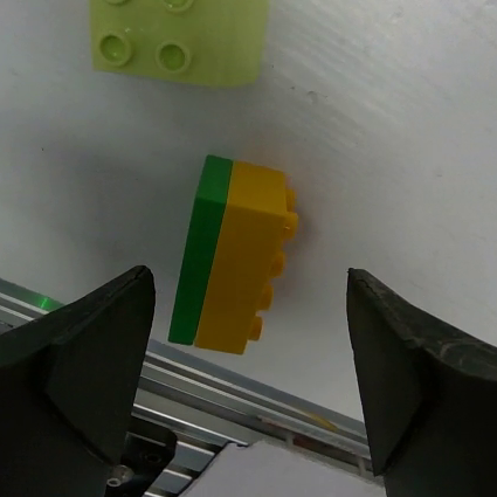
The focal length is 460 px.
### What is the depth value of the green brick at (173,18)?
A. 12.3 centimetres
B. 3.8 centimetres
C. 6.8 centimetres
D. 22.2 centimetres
A

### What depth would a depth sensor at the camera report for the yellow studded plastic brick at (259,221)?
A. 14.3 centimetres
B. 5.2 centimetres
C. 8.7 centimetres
A

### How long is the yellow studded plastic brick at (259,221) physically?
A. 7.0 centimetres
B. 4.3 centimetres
A

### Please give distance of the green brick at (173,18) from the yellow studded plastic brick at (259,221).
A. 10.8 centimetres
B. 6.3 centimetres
B

